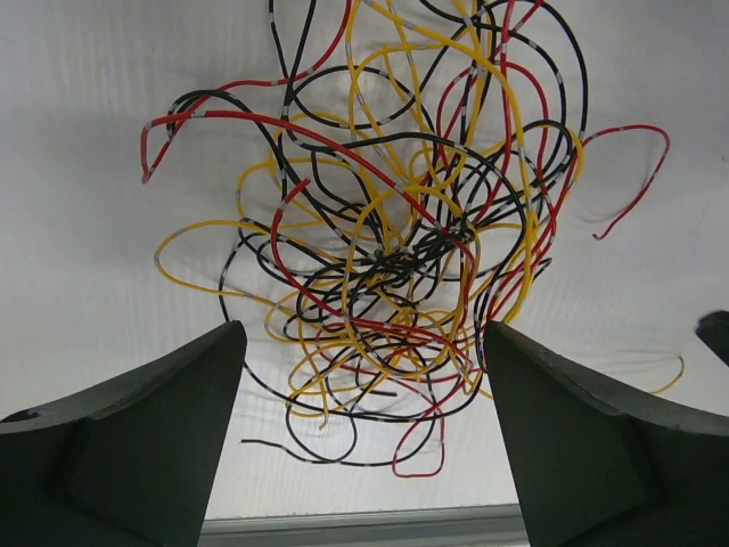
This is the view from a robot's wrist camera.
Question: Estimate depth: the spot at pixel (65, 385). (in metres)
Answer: 0.189 m

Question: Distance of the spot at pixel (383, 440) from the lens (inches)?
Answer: 9.3 in

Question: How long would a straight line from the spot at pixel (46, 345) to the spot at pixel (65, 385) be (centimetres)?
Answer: 2.1 cm

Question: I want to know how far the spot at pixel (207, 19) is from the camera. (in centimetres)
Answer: 14.4 cm

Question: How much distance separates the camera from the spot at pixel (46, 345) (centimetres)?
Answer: 18.0 cm

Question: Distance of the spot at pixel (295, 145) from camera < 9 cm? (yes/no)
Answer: no

